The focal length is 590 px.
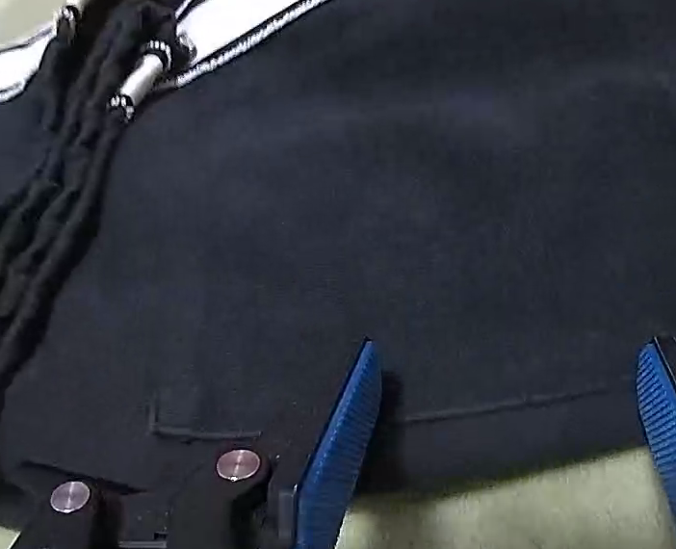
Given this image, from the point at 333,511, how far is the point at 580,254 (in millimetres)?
86

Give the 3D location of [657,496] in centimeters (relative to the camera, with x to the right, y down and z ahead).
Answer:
(6.7, 5.2, 11.2)

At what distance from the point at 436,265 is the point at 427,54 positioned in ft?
0.23

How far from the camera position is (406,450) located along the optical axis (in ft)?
0.44

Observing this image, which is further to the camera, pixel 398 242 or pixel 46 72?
pixel 46 72

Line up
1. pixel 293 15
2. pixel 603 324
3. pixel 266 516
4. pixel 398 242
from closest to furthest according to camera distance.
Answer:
pixel 266 516 → pixel 603 324 → pixel 398 242 → pixel 293 15

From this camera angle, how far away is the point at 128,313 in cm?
19.2

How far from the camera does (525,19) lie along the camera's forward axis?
16.1cm

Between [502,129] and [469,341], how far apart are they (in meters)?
0.06

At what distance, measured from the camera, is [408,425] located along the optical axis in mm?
137

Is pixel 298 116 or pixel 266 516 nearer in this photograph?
pixel 266 516

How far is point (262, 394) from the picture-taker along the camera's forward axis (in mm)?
156

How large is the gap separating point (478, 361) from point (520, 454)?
2.4 centimetres

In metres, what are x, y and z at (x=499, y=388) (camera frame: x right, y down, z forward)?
(0.036, 0.027, 0.132)

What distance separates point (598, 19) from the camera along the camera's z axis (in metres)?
0.15

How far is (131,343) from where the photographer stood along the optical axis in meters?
0.19

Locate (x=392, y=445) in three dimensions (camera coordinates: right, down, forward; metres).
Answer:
(0.011, 0.040, 0.136)

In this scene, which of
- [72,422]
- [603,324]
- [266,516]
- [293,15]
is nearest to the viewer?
[266,516]

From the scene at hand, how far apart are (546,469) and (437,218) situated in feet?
0.23

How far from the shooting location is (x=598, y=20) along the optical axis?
0.495ft

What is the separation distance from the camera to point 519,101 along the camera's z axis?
156 mm

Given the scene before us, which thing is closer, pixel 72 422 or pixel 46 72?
pixel 72 422

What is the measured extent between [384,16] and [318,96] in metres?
0.03
